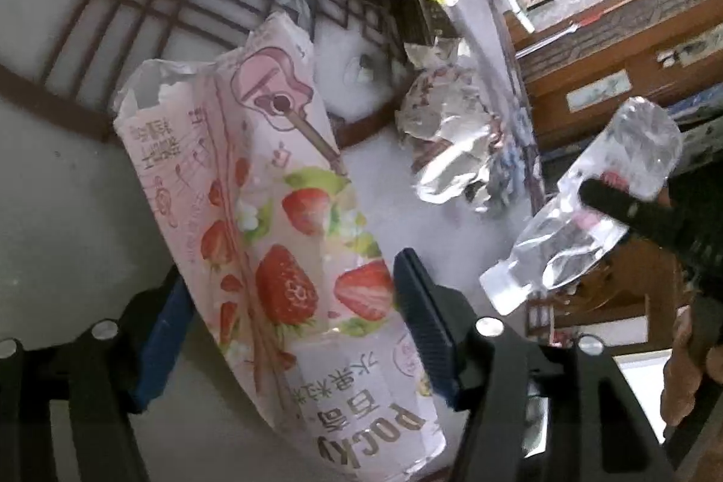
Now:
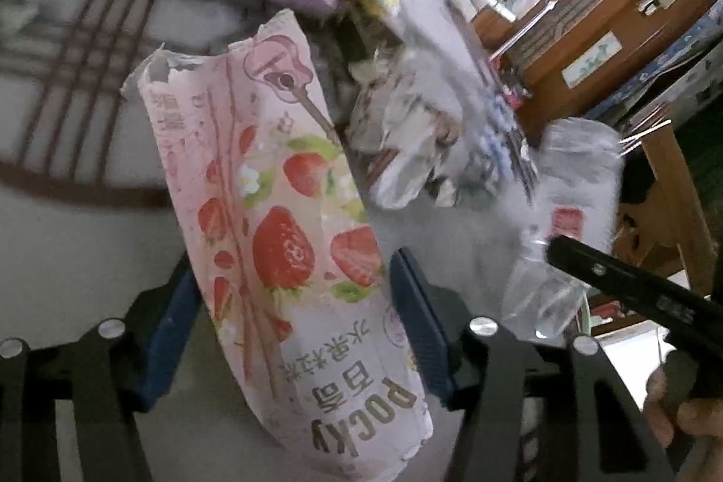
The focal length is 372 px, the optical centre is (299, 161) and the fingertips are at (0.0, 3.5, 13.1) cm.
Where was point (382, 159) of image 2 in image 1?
[433, 149]
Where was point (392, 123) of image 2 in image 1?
[451, 115]
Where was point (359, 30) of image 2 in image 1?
[422, 10]
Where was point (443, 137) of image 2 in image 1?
[494, 141]
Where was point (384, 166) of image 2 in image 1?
[433, 157]
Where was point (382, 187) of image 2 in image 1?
[426, 177]
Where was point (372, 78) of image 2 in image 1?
[430, 65]
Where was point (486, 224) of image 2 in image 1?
[496, 233]
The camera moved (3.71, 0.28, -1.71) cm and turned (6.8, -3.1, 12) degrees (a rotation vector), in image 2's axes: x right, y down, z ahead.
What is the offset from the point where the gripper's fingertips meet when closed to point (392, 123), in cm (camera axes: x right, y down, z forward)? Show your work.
Same point in image 1: (451, 115)
Lens distortion: too large to triangulate
Depth ≈ 21.0 cm
Right of the camera ≈ 5.4 cm
Down from the camera ≈ -2.2 cm
Offset = (right, down, depth) − fingertips = (5.4, -2.2, 21.0) − (0.0, 3.5, 13.1) = (5.4, -5.7, 7.9) cm
Would the fingertips close on that exact spot? no
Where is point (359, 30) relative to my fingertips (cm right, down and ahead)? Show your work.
Same point in image 1: (422, 10)
Lens distortion: too large to triangulate
Depth ≈ 28.1 cm
Right of the camera ≈ 4.8 cm
Down from the camera ≈ -10.5 cm
Offset = (right, down, depth) − fingertips = (4.8, -10.5, 28.1) − (0.0, 3.5, 13.1) = (4.8, -14.0, 15.0) cm
Would the fingertips close on that exact spot? no
